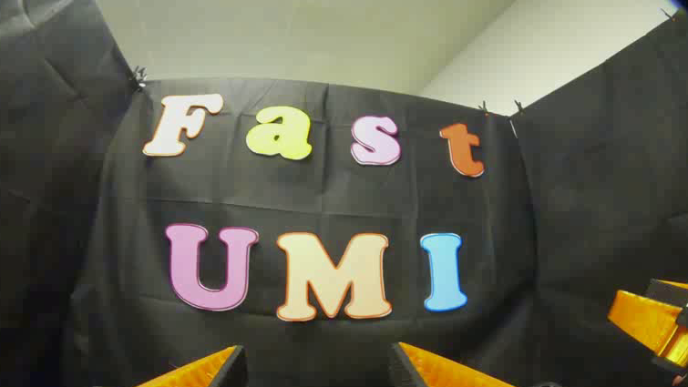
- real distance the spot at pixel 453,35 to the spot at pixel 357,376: 222.4 centimeters
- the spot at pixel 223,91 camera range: 99.2 centimeters
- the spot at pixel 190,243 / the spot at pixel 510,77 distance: 172.7 centimeters
